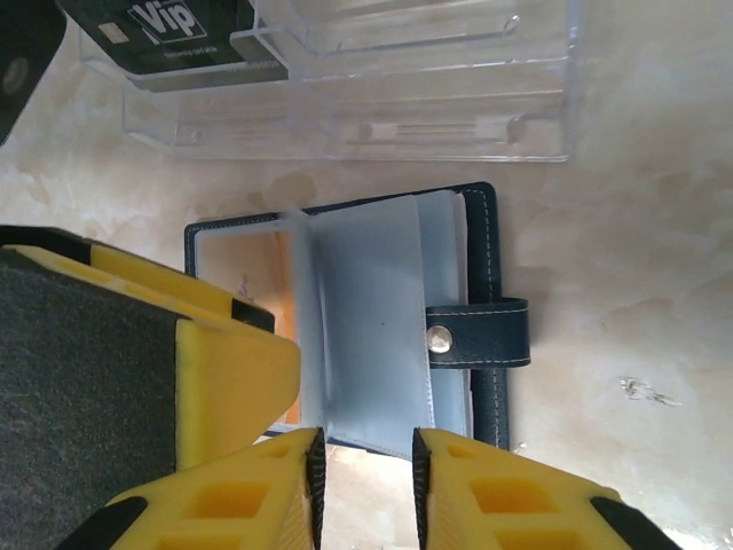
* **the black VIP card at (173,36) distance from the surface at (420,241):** 5.0 inches
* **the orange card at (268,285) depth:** 7.9 inches
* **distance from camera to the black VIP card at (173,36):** 6.9 inches
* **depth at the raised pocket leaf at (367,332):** 7.0 inches
